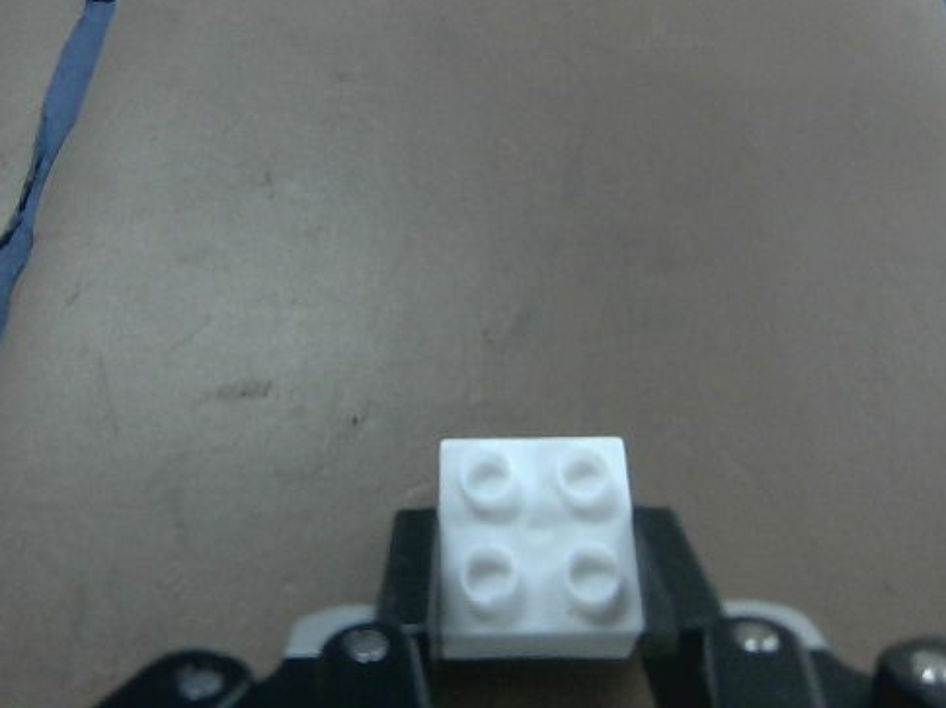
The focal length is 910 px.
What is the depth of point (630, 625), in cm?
13.7
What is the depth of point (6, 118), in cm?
22.7
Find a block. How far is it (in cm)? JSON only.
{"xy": [535, 511], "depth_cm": 14.8}
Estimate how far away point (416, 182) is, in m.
0.214
